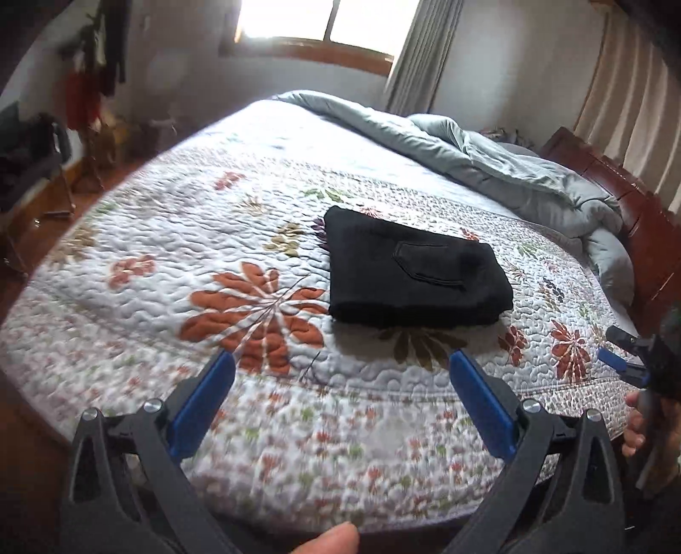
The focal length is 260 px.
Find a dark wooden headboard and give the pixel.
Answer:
[637,213]

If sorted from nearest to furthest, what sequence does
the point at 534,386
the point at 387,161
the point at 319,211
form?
1. the point at 534,386
2. the point at 319,211
3. the point at 387,161

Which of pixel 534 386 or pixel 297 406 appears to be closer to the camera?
pixel 297 406

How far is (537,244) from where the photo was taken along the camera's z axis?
2.345 ft

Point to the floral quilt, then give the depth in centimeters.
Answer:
(213, 238), 37.3 centimeters

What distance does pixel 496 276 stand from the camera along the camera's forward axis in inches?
15.61

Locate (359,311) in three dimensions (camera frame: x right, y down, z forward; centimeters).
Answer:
(2.1, 4.0, 32.6)

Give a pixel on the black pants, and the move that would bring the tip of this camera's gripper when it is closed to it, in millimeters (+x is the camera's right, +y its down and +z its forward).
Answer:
(416, 273), offset (109, -44, 246)

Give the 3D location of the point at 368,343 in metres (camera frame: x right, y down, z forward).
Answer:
(0.032, 0.079, 0.317)

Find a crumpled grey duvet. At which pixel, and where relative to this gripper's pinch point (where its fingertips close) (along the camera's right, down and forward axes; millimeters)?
(488, 165), offset (604, -503, 752)

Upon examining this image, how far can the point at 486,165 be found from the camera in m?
0.890

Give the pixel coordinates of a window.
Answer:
[324,21]

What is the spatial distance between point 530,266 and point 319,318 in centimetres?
62.1

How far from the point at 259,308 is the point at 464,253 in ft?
1.141

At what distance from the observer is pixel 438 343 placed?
346 mm

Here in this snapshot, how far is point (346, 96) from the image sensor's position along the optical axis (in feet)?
5.403

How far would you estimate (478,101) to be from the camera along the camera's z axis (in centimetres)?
156.4

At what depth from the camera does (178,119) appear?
4.906 feet

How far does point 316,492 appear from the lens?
7.10 inches

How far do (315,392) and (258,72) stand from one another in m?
2.196

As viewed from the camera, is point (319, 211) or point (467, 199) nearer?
point (319, 211)

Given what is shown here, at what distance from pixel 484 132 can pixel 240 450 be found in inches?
97.78
